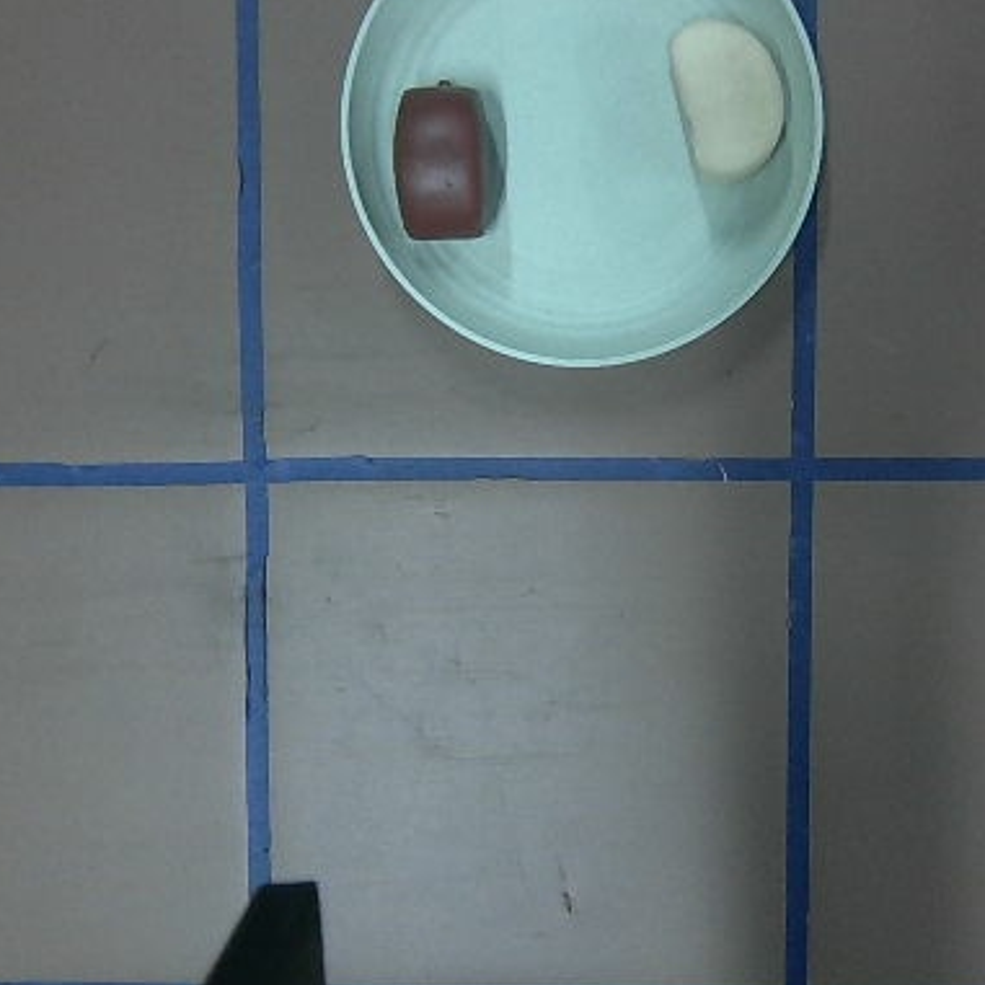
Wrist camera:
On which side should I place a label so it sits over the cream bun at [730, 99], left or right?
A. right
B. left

A

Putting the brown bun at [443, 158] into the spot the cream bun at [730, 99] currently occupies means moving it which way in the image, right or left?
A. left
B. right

B

